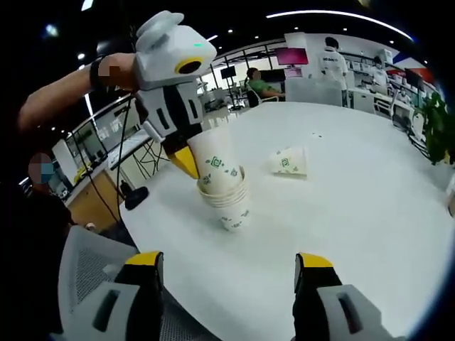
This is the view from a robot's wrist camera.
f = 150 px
Question: With the gripper opened to 0.03 m, will the white paper cup at (210, 145) fit between the fingers? Write 1 for yes and 0 for no.
Answer: 0

Question: how long the white paper cup at (210, 145) is?
Answer: 0.082 m end to end.

Question: What is the depth value of the white paper cup at (210, 145)?
Answer: I'd estimate 0.174 m.

